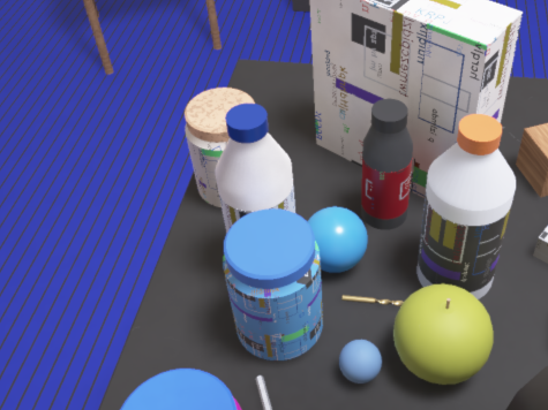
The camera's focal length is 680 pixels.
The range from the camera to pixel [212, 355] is 22.0 inches.
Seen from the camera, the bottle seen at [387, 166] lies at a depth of 22.5 inches.
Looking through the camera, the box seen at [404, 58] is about 22.1 inches away.
